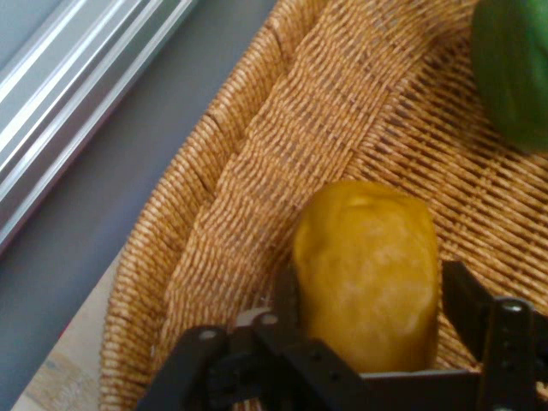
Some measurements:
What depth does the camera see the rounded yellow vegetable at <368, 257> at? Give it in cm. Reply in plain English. It's roughly 16.5cm from the lens.
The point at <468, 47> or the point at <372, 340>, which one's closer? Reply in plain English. Pretty sure it's the point at <372, 340>.
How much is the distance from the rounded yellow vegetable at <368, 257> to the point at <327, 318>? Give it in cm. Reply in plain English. Close to 2.4cm.
